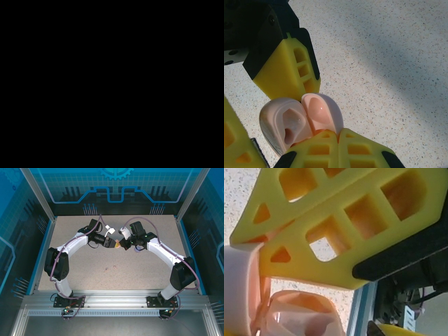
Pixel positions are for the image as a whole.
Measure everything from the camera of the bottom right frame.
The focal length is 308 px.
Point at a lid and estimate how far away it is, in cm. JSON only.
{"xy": [225, 290], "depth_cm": 6.7}
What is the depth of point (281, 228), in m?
0.09
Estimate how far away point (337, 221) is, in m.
0.08
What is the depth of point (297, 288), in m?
0.36
